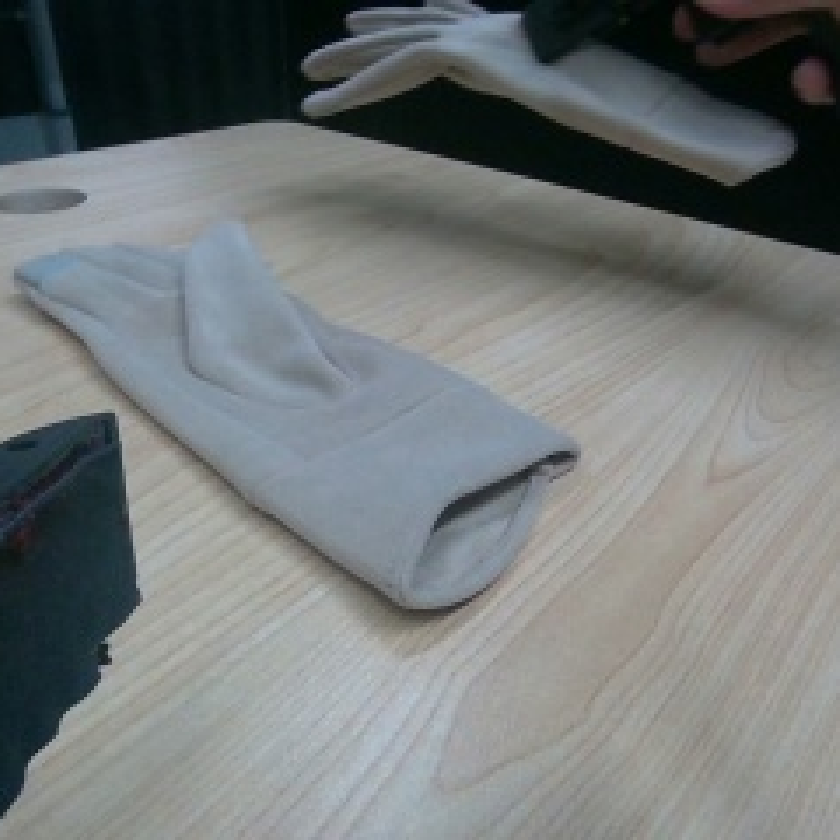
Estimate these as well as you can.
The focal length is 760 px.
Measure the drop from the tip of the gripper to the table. 0.064 meters.
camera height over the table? 0.131 meters.
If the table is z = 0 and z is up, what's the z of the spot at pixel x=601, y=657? 0.000 meters.
